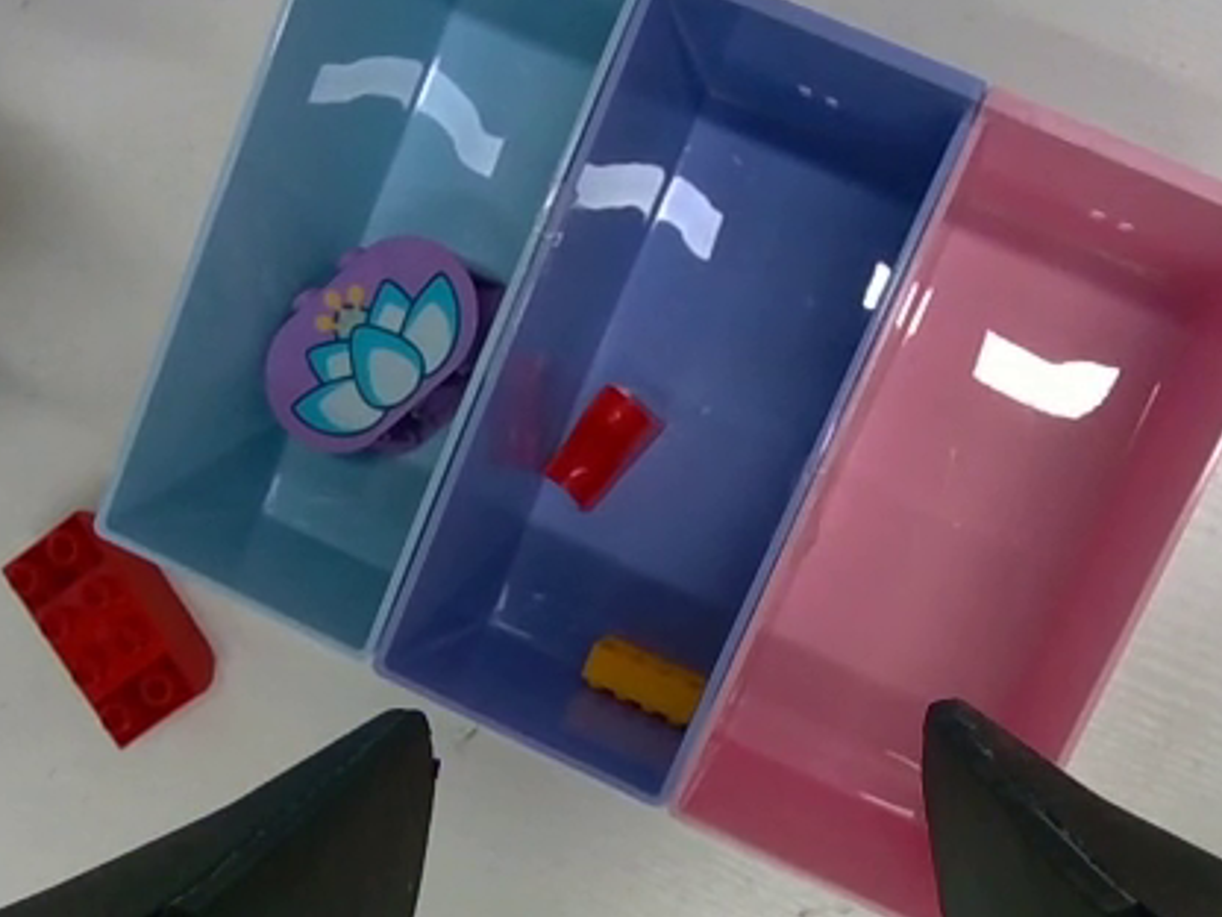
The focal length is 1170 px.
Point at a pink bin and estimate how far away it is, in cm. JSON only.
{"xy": [1085, 318], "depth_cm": 29.9}
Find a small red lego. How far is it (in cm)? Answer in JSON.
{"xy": [615, 424], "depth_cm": 30.2}
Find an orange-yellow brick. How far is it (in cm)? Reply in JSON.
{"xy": [624, 671], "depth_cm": 30.9}
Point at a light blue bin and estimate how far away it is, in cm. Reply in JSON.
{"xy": [459, 4], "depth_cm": 31.1}
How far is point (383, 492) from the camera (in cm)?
32.8
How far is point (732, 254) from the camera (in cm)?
30.9
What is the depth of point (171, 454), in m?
0.280
